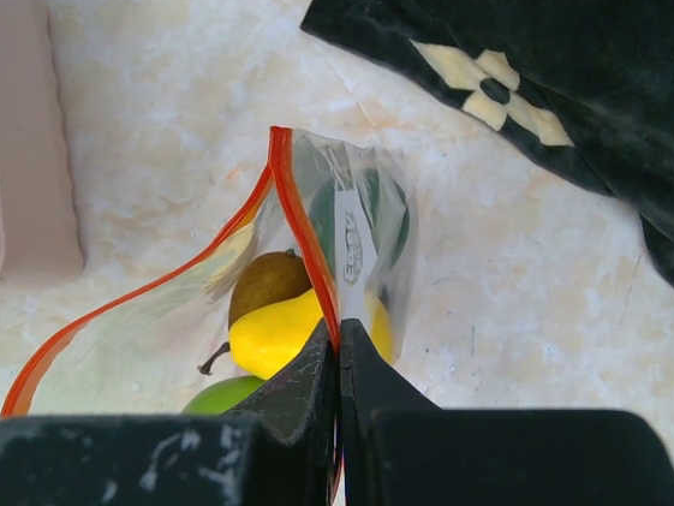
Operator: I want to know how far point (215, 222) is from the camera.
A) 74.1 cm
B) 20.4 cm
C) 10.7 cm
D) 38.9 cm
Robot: D)
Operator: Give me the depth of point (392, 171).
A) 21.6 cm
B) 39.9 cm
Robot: B)
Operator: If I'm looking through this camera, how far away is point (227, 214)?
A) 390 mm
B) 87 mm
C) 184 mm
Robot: A)
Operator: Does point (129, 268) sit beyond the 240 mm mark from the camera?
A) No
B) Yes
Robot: B)
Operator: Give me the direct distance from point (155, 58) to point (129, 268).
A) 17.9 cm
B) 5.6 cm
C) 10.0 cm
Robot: A)
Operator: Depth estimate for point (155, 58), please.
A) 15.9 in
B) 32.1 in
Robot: A)
